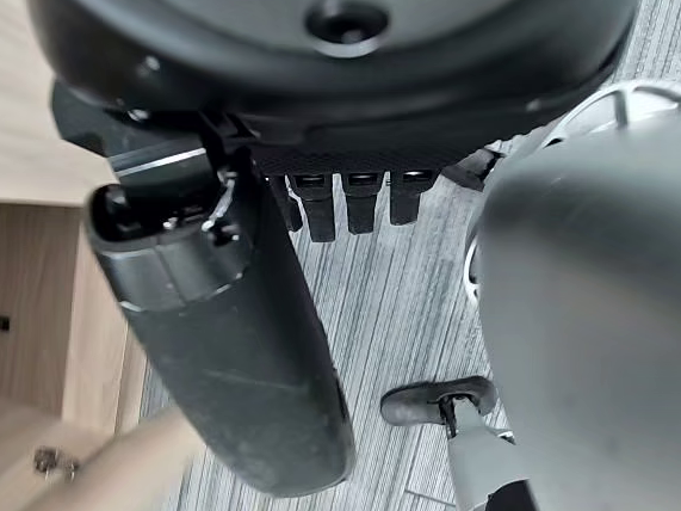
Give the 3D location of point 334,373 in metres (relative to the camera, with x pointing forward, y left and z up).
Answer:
(0.082, 0.001, -0.027)

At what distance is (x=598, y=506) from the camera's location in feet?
0.333

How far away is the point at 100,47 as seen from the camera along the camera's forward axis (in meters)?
0.044

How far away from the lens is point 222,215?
2.08 inches

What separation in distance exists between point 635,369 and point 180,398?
0.112 meters

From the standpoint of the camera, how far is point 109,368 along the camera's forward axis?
542 mm

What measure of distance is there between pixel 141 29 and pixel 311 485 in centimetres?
9.1

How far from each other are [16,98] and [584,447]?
418 millimetres

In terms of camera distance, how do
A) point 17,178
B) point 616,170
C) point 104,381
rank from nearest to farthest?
point 616,170 < point 17,178 < point 104,381

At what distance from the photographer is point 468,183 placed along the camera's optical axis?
0.538m

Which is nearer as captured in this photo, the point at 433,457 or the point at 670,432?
the point at 670,432

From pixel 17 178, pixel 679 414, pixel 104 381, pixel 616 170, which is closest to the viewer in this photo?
pixel 679 414

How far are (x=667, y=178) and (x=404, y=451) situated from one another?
64.1 cm

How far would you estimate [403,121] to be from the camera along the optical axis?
54mm

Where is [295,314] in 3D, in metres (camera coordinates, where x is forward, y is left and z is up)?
(0.066, 0.008, -0.011)

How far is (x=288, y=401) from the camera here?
0.069 m

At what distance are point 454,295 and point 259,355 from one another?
1.842 feet

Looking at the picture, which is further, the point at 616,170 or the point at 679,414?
the point at 616,170

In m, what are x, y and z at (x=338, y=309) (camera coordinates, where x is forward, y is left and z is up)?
(0.613, 0.005, -0.094)

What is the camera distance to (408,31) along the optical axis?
0.043m

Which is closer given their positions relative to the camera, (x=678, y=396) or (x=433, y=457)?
(x=678, y=396)

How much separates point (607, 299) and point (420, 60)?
99mm

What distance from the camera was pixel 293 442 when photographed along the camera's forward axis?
0.074 meters
